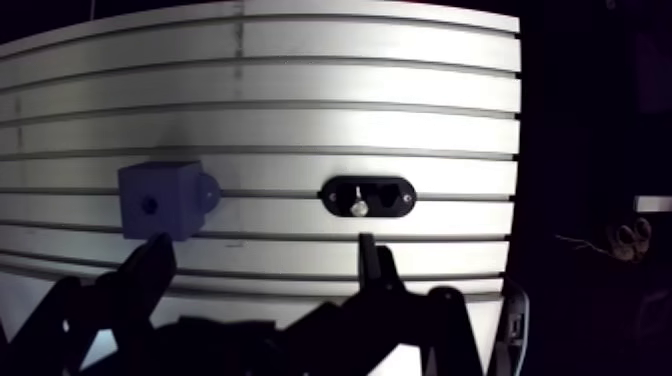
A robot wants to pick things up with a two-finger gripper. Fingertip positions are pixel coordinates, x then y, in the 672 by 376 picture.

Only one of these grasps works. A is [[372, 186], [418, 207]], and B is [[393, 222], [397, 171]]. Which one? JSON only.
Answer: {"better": "B", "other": "finger_hits_object"}

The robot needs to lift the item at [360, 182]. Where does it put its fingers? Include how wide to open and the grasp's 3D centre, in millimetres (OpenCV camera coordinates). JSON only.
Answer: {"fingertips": [[384, 224], [392, 169]], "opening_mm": 63, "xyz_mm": [62, -1, 421]}

